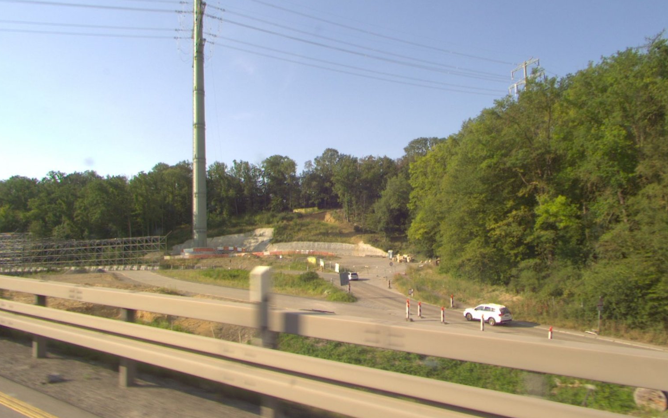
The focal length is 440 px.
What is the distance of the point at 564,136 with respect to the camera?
4111 cm

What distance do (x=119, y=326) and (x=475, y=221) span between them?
134ft

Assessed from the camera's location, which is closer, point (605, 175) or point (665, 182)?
point (665, 182)

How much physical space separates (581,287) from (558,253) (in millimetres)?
9210

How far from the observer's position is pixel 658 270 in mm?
32168

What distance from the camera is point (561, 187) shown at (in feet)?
152

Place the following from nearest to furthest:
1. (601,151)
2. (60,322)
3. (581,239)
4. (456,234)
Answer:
(601,151), (60,322), (581,239), (456,234)

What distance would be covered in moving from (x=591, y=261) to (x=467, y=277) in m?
17.4

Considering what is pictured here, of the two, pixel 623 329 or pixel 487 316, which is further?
pixel 487 316

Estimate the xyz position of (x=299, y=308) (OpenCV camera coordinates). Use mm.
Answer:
(-3793, 10667, 48542)

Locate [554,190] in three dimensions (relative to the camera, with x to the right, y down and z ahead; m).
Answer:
(22.43, -1.81, 43.12)

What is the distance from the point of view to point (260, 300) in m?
54.3

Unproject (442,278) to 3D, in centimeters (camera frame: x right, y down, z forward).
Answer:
(1693, 1034, 6645)

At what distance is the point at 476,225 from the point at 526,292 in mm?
9179

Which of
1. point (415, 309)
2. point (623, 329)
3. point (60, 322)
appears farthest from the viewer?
point (415, 309)

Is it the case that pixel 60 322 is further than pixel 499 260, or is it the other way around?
pixel 499 260

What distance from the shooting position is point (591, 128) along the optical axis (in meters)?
38.6

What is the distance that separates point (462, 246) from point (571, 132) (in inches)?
722

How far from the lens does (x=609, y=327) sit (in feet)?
111

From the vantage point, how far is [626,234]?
36510 millimetres

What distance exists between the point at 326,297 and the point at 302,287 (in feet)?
56.1

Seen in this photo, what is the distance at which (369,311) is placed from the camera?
45805mm

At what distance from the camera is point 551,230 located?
47104mm
